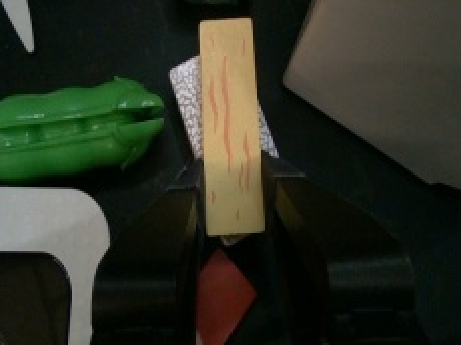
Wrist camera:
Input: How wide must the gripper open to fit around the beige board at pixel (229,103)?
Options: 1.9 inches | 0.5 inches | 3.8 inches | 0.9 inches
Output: 0.9 inches
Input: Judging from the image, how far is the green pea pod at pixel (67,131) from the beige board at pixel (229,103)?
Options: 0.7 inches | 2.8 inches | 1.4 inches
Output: 2.8 inches
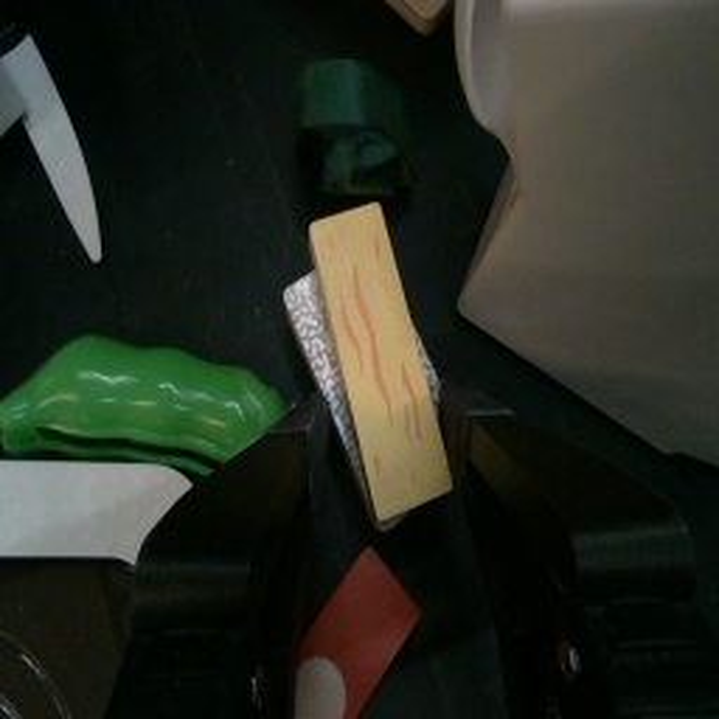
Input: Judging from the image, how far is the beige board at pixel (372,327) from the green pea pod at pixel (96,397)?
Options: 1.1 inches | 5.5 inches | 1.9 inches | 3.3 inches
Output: 3.3 inches
